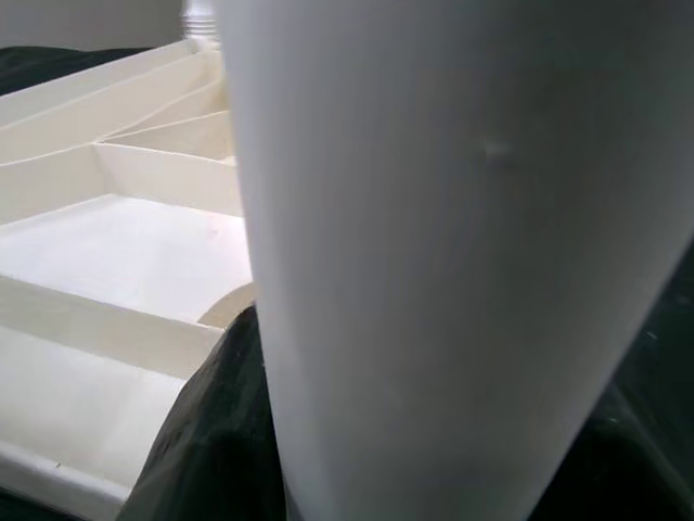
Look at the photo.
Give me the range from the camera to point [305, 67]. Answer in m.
About 0.047 meters
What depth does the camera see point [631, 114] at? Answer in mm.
About 44 millimeters
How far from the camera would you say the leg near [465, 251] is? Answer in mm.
About 49 millimeters
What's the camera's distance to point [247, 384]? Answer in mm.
About 61 millimeters
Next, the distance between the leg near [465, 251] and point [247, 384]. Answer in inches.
About 1.4 inches
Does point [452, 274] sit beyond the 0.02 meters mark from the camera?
Yes
